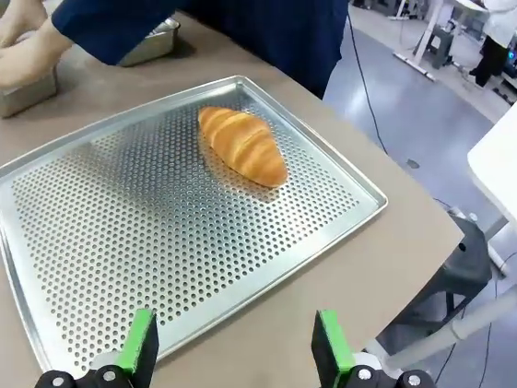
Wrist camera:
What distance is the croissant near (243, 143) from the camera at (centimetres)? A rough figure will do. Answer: Roughly 36 cm.
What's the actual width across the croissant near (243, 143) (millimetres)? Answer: About 67 mm across.
